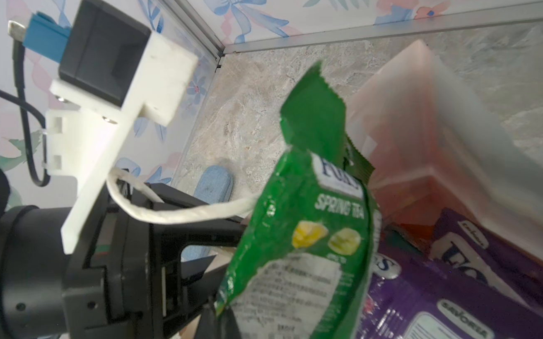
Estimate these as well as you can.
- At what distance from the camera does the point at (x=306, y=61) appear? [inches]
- 20 in
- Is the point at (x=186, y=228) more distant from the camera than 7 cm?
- Yes
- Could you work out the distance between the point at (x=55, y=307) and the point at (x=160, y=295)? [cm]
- 4 cm
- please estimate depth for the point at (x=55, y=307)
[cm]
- 10 cm
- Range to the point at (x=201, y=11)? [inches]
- 23 in
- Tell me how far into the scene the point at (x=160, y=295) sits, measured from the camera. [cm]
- 12 cm
